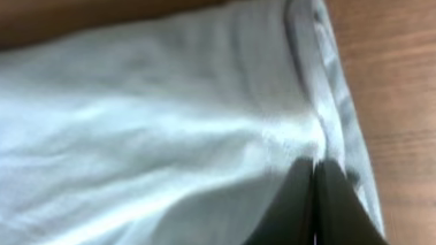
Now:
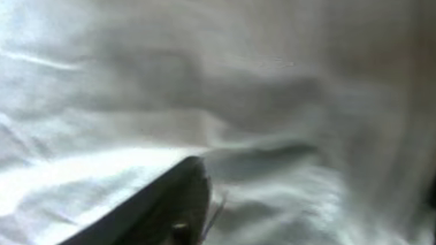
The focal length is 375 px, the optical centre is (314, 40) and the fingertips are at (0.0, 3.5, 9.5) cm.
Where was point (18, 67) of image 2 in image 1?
[1, 171]
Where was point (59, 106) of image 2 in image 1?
[47, 194]
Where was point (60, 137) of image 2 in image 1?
[55, 218]
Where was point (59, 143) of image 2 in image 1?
[55, 223]
